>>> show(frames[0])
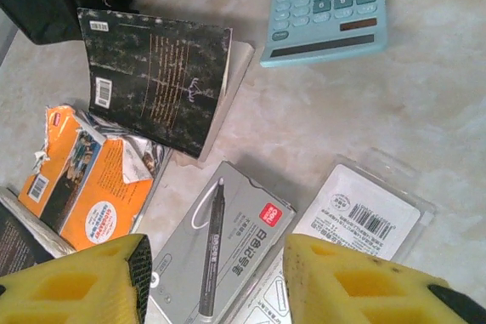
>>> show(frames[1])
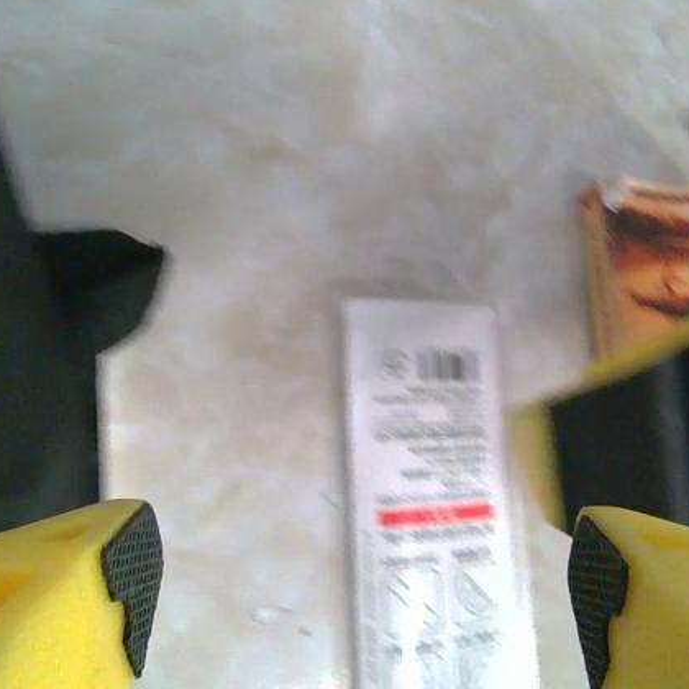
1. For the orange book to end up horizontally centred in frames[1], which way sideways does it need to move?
Left
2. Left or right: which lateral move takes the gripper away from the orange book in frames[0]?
Right
